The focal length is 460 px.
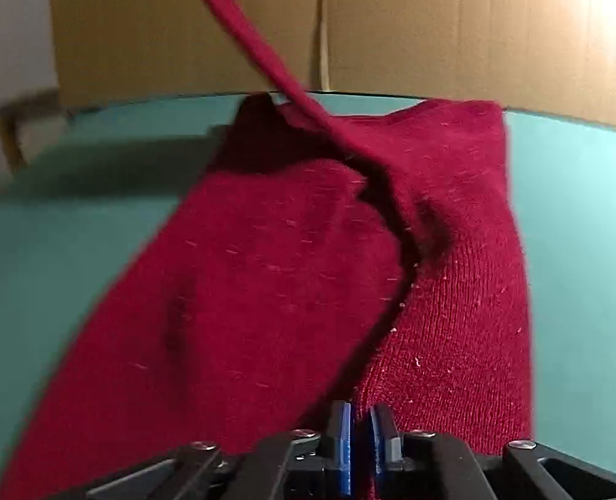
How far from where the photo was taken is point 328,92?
58.7 centimetres

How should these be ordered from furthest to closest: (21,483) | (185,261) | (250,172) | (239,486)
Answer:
(250,172) > (185,261) > (21,483) > (239,486)

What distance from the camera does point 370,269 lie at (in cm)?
25.4

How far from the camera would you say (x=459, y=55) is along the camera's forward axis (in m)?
0.519

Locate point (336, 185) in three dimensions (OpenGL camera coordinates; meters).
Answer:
(0.019, 0.045, -0.318)

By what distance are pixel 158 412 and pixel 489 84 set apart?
528 mm

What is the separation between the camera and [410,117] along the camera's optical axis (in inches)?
16.01

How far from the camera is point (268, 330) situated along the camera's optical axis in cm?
22.3

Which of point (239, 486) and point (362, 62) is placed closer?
point (239, 486)

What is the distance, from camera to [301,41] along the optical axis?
0.568m

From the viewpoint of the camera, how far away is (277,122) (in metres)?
0.415

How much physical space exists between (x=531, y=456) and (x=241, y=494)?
0.181 feet

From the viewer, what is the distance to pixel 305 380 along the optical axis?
0.199 meters

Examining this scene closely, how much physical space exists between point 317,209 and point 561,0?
0.433m

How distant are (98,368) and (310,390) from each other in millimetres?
107

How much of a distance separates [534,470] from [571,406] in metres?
0.162

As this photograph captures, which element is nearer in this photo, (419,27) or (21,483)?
(21,483)

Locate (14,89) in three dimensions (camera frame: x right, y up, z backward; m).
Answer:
(-0.634, 0.362, -0.804)

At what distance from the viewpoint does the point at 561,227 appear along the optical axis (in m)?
0.327

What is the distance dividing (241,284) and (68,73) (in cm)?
63.7

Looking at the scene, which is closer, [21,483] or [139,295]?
[21,483]

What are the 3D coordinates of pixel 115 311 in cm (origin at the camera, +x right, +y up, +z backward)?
(-10.9, -3.2, -24.2)

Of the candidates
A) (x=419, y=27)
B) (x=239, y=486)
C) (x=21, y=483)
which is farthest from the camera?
(x=419, y=27)
